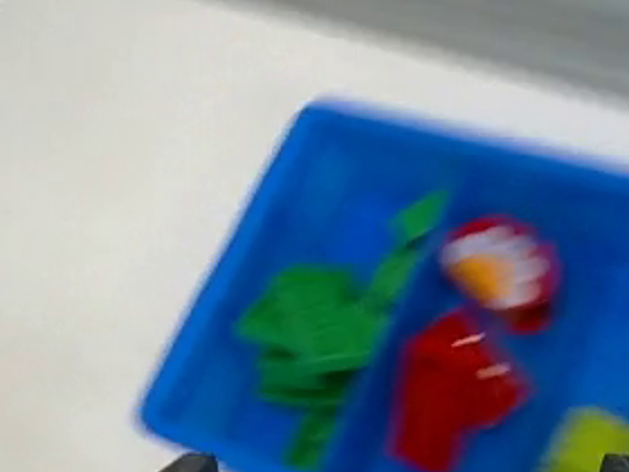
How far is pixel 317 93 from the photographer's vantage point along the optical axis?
0.60 meters

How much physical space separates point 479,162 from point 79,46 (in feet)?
1.21

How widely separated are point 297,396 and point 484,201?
5.64 inches

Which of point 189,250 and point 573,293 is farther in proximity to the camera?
point 189,250

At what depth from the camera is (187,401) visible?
0.44 meters

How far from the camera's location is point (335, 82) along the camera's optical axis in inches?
23.50

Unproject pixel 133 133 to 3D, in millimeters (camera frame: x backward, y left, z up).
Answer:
(-634, 121, 68)

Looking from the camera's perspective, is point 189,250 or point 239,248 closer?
point 239,248

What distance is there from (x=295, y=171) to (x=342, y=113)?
0.04 meters

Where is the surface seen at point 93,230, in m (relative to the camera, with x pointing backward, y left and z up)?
(-0.602, 0.143, 0.002)

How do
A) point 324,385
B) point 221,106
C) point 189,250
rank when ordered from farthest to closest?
point 221,106 > point 189,250 > point 324,385

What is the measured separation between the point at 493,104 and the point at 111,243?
258 mm

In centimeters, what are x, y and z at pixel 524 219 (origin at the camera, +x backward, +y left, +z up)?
(-46.9, -11.3, 0.9)

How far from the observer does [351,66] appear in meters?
0.60

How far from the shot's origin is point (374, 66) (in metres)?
0.59

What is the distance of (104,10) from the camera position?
70.8 cm

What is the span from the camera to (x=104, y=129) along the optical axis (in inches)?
25.38

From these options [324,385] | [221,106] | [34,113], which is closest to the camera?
[324,385]

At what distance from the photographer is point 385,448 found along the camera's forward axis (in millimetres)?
448

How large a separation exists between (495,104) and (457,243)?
12.4 cm

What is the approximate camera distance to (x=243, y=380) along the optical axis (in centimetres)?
47.6

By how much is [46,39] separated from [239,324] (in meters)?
0.36
